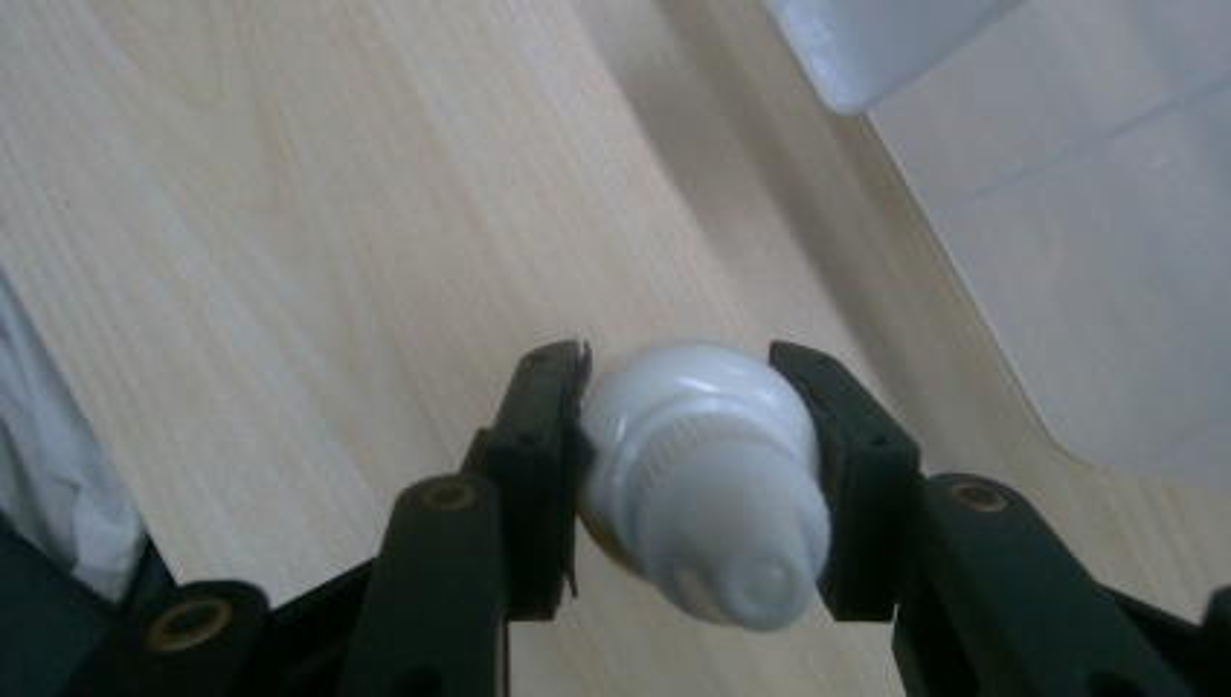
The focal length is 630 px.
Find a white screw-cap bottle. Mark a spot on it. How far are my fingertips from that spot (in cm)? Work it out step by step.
Where the fingertips would meet: at (664, 385), depth ≈ 11.2 cm
White screw-cap bottle: at (704, 486), depth ≈ 6.9 cm
Ahead = object depth − fingertip depth = 6.9 − 11.2 = -4.3 cm
Right of the fingertips ≈ 0.1 cm
Down from the fingertips ≈ 0.9 cm
Straight-line distance = √(ahead² + right² + down²) = √((-4.3)² + 0.1² + 0.9²) = 4.4 cm
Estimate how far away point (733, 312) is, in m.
0.168
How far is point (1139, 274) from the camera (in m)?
0.178
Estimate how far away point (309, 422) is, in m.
0.159
